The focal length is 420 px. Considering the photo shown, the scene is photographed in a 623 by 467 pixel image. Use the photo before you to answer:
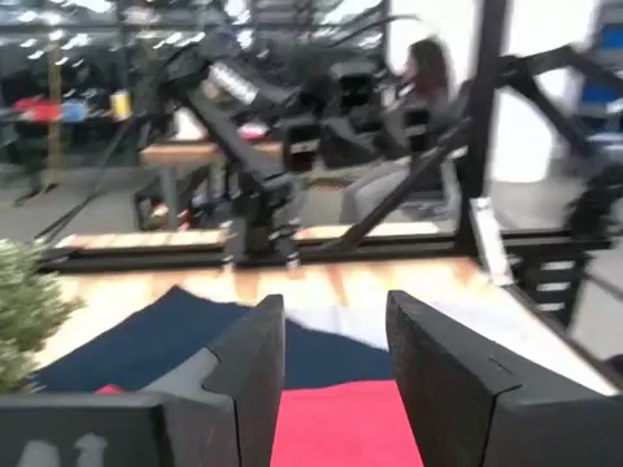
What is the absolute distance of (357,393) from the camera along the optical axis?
0.433 meters

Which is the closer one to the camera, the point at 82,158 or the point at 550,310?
the point at 550,310

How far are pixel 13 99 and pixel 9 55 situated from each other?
0.391 meters

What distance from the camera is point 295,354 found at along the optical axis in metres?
0.495

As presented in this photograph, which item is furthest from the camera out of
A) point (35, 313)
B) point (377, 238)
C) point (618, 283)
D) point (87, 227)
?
point (87, 227)

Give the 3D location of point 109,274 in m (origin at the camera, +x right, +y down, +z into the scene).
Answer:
(-0.348, 0.070, 0.707)

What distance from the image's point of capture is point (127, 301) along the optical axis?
0.620 metres

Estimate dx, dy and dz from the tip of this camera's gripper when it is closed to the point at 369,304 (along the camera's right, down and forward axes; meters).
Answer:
(0.078, 0.084, 0.510)

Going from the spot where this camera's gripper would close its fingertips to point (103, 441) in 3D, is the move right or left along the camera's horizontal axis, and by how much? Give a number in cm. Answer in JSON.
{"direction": "left", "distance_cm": 2.4}

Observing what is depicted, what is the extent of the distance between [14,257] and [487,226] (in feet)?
2.200

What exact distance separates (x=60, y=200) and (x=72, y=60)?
1335 mm

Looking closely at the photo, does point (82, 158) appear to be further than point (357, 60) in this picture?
Yes

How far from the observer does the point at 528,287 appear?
31.59 inches

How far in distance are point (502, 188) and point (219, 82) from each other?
150.97 inches

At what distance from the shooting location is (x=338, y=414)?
15.72 inches

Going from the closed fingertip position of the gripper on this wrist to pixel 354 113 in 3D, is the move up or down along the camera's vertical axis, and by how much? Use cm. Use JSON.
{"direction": "up", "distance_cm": 16.9}

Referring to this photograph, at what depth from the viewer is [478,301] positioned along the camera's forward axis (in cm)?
62.7

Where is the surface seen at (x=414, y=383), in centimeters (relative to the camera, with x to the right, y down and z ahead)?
(2.1, 3.1, 8.7)

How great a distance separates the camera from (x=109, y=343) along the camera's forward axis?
0.516 metres

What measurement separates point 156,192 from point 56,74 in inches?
89.59

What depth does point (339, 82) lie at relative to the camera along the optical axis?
20.02 inches

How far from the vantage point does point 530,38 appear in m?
3.724

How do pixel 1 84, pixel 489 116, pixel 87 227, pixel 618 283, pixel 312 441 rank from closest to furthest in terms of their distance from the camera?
pixel 312 441 → pixel 489 116 → pixel 618 283 → pixel 87 227 → pixel 1 84

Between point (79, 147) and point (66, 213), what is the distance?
914 mm

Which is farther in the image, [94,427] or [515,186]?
[515,186]

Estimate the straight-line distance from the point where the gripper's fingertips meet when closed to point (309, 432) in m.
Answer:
0.311

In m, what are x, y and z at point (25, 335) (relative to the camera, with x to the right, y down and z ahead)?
(-0.213, 0.076, 0.301)
